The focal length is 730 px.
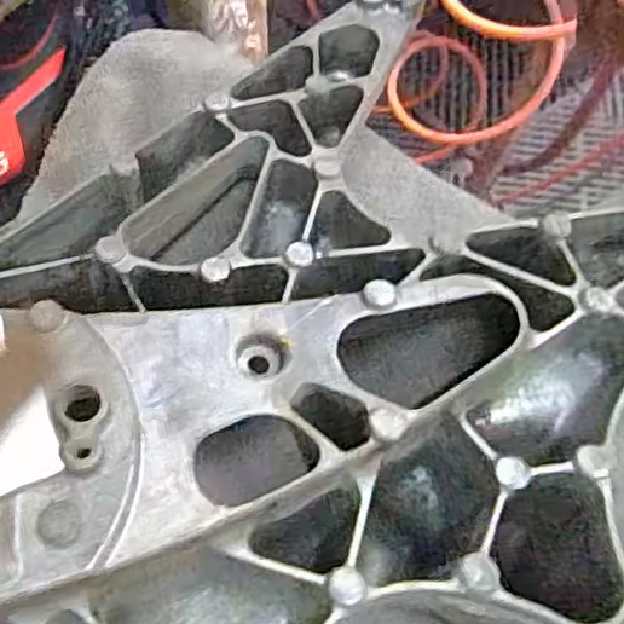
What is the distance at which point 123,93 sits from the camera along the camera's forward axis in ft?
1.048

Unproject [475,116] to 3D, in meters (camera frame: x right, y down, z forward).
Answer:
(0.163, -0.205, 0.832)

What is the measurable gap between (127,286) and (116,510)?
0.086 metres

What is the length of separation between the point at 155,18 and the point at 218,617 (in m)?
0.296

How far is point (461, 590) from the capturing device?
0.702ft

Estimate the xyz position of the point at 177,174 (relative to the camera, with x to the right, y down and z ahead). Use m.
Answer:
(-0.060, -0.059, 0.312)

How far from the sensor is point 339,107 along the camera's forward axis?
318mm

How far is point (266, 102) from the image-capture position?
0.309 meters

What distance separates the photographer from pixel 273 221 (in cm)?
30.7

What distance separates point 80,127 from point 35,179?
30 mm

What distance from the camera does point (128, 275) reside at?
251 mm

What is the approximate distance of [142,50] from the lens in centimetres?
33.0

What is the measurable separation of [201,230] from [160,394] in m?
0.119

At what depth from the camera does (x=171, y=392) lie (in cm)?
21.6

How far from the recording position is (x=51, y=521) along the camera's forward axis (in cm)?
18.5

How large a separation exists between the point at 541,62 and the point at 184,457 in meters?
0.570

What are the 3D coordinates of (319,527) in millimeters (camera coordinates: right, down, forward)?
(1, 73, 247)
